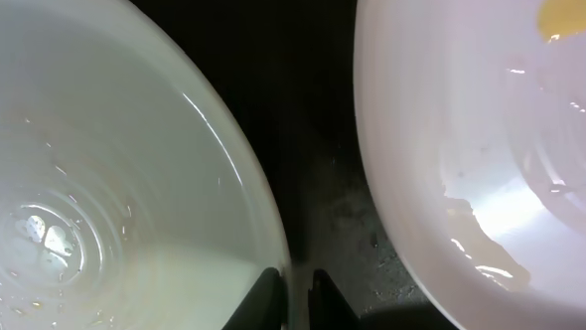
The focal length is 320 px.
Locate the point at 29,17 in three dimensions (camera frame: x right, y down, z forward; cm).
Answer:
(-7.9, -4.4, 9.7)

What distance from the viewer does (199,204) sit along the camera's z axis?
10.8 cm

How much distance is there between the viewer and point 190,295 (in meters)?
0.118

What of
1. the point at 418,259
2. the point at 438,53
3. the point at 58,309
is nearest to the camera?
the point at 438,53

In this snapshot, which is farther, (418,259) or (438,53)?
(418,259)

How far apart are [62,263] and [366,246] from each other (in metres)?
0.111

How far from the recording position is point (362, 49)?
8.8 cm

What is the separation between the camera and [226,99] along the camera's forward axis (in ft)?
0.320

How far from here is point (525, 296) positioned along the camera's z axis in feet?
0.330

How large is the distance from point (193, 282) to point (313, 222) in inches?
1.99

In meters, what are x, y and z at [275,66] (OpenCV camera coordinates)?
(-0.005, -0.029, 0.093)

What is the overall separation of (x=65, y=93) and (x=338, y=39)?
88mm

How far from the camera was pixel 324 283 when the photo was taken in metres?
0.080

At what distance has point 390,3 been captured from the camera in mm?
82

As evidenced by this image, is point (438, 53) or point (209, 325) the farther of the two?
point (209, 325)

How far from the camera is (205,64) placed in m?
0.095

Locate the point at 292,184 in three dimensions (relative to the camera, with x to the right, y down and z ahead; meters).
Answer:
(0.000, 0.006, 0.102)

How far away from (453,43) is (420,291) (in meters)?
0.077

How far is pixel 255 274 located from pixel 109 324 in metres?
0.063

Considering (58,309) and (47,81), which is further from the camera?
(58,309)

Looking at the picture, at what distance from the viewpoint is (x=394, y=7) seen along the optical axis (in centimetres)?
8.2

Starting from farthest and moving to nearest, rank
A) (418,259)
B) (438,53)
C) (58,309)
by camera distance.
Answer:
(58,309) > (418,259) > (438,53)

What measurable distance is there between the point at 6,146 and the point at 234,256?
0.280 ft
